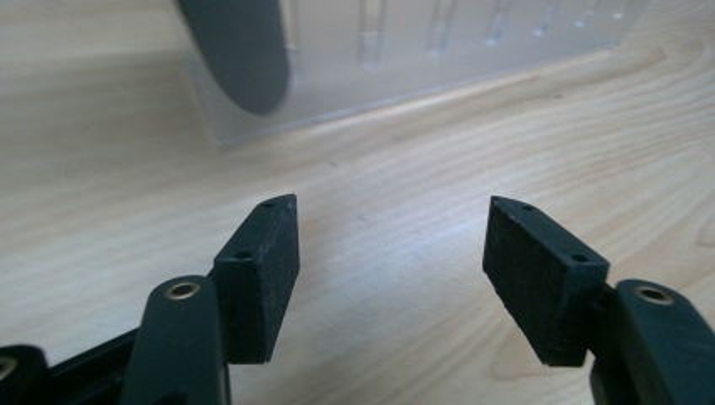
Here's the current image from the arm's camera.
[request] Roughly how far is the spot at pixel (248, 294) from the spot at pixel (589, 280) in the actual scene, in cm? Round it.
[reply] Roughly 7 cm.
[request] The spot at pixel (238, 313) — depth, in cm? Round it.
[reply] Roughly 7 cm.
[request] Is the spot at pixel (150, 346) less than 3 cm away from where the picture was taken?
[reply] No.
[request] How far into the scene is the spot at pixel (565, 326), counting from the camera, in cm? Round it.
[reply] Roughly 7 cm.
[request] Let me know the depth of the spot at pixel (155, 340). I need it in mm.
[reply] Roughly 55 mm.
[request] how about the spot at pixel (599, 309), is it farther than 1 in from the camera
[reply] Yes.
